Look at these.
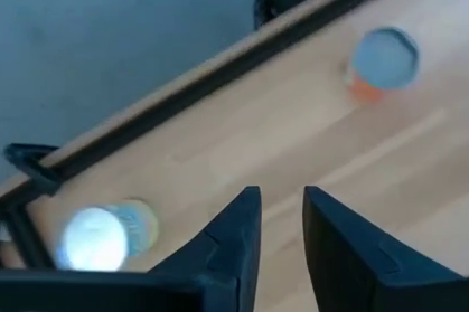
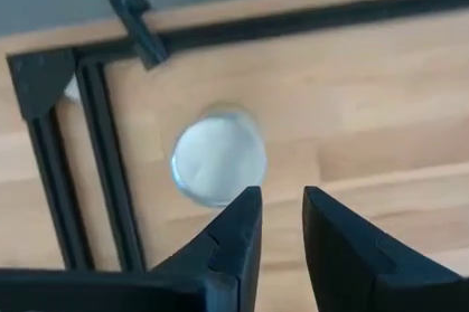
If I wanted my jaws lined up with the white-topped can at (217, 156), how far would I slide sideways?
Left by 3.2 centimetres.

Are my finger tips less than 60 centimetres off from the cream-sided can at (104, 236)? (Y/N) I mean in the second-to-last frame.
Y.

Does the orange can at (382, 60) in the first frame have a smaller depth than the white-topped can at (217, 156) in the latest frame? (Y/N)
N.

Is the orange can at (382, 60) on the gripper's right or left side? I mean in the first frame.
Right.

